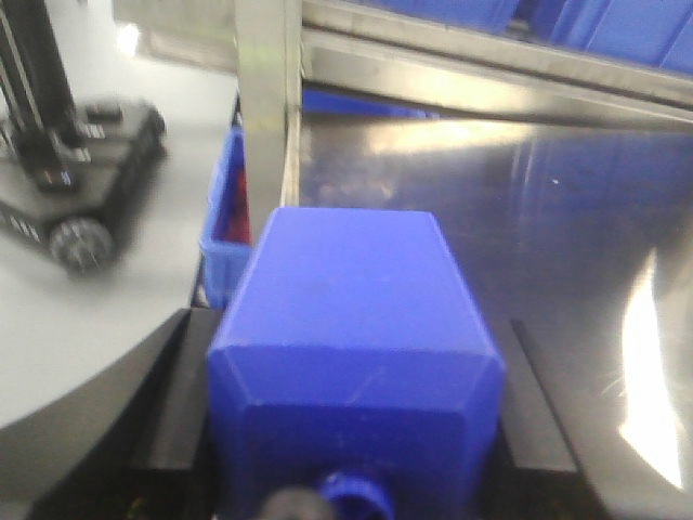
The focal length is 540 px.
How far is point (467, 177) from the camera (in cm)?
50.5
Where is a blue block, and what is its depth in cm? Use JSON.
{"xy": [357, 363], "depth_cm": 7.4}
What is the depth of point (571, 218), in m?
0.47
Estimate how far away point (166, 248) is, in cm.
148.9
